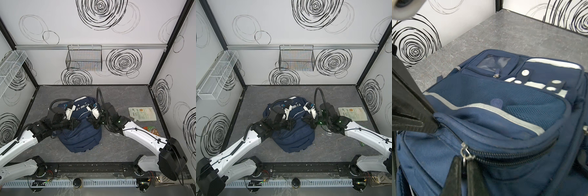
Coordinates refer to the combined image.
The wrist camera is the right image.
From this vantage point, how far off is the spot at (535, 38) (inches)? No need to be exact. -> 19 in
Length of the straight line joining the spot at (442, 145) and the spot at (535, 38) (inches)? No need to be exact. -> 20 in
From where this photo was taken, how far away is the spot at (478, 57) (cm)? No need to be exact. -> 38 cm
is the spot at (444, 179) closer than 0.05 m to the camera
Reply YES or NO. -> NO
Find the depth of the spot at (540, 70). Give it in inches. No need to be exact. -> 12 in
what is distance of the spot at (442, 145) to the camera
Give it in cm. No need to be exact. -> 10 cm
